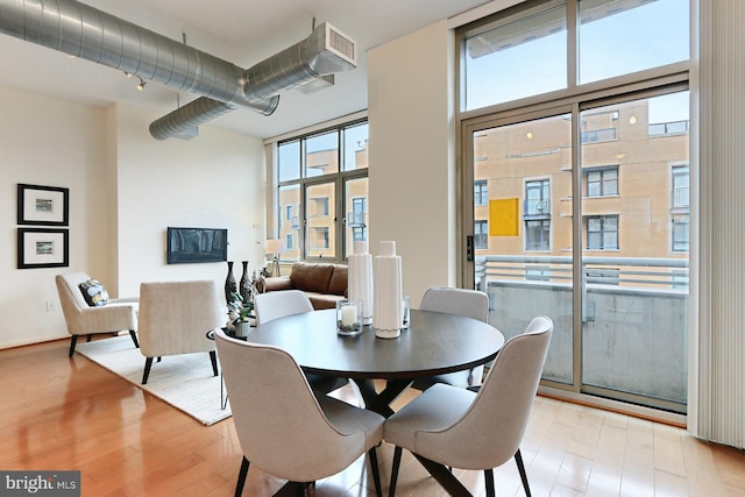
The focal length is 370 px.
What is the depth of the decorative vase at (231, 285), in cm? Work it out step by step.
Edge pixels: (227, 261), (232, 302)
Real size ≈ 37.9 cm
Apparent size = sqrt((232 - 227)^2 + (302 - 261)^2) = 41 px
Depth = focal length * real size / apparent size = 370 * 37.9 / 41 = 342.0 cm
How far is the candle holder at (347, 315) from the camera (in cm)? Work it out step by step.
Edge pixels: (347, 299), (347, 335)
Real size ≈ 17.4 cm
Apparent size = 335 - 299 = 36 px
Depth = focal length * real size / apparent size = 370 * 17.4 / 36 = 178.8 cm
